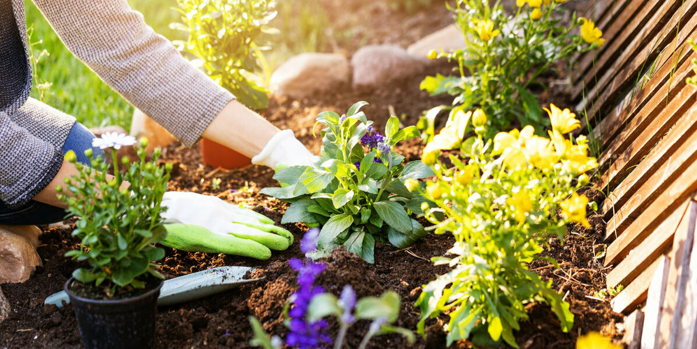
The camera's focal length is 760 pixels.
farther one between the green plant at (355, 186) and the orange plastic pot at (221, 155)	orange plastic pot
length (the stone at (310, 74)) (metres)	0.2
true distance the garden trowel at (188, 286) to the orange plastic pot at (221, 155) (metres)	0.4
farther from camera (the stone at (310, 74) vs the garden trowel)	stone
